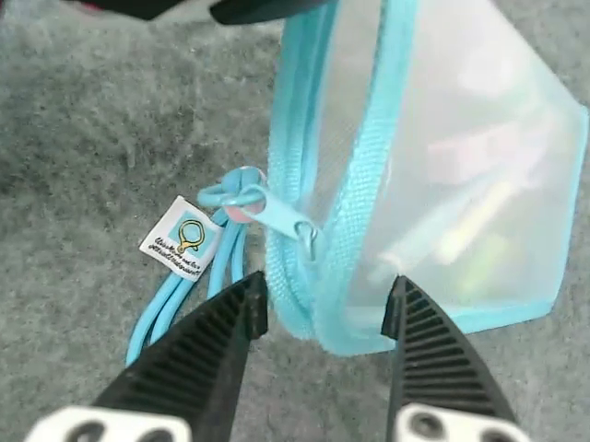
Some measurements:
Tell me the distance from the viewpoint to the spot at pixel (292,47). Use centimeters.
The spot at pixel (292,47) sits about 13.6 centimeters away.
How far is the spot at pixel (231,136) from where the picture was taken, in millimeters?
I'd estimate 199 millimeters.
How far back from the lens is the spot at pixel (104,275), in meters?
Somewhere near 0.180 meters.
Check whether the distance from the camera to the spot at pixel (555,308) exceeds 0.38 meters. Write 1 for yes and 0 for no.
0
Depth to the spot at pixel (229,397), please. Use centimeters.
It's roughly 9.5 centimeters from the lens.
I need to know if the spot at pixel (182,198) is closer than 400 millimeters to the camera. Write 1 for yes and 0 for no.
1
